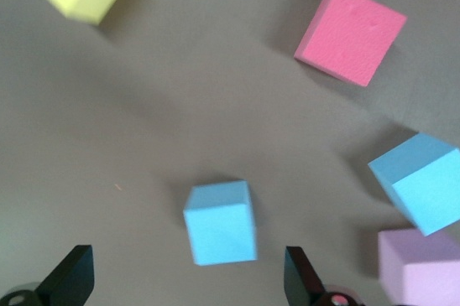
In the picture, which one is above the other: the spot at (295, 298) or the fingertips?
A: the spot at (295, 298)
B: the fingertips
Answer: B
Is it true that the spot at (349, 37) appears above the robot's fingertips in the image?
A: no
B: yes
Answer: B
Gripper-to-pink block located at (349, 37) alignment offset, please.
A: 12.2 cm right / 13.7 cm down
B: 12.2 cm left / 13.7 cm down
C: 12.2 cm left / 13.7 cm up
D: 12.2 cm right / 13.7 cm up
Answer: D
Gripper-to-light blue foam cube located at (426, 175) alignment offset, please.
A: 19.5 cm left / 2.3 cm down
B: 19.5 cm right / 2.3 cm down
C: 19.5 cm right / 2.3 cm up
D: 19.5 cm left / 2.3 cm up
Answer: C
